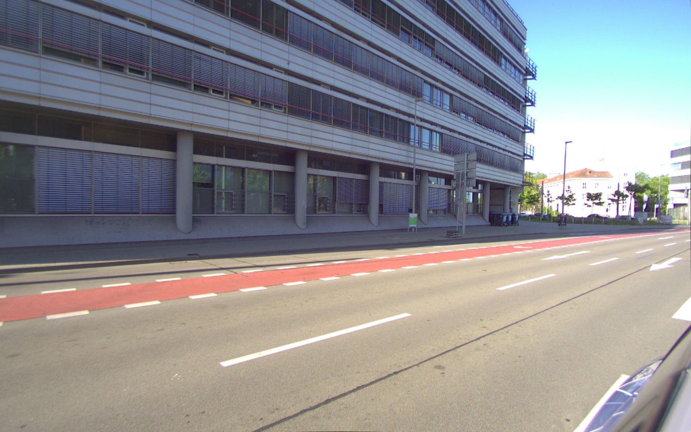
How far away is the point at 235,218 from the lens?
1625 centimetres

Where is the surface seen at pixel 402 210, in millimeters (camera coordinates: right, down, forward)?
(4395, -71, 25693)

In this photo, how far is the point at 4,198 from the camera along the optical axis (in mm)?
11215

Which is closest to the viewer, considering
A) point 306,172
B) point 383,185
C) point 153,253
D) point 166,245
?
point 153,253

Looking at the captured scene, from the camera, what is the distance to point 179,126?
13.6m

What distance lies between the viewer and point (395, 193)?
25.2 m

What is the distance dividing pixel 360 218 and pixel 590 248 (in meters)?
11.7

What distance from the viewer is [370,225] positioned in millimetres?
22219

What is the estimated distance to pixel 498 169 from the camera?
117 feet

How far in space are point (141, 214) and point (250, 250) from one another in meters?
4.51

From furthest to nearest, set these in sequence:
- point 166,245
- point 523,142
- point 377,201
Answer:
point 523,142
point 377,201
point 166,245

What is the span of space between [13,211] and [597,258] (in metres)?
19.2

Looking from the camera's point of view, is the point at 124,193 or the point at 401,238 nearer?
the point at 124,193

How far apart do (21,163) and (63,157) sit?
1118 mm

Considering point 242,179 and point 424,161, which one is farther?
point 424,161

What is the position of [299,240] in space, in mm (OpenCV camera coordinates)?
(-1858, 1256, 16193)

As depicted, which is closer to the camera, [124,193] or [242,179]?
[124,193]

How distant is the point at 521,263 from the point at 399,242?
24.2 feet

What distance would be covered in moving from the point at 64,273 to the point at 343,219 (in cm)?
1425

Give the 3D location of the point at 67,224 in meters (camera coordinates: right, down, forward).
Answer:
(-9.11, 0.39, 11.89)

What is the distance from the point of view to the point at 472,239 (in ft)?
66.6

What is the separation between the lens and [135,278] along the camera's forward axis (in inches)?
316

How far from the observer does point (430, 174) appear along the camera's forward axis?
28.8 metres
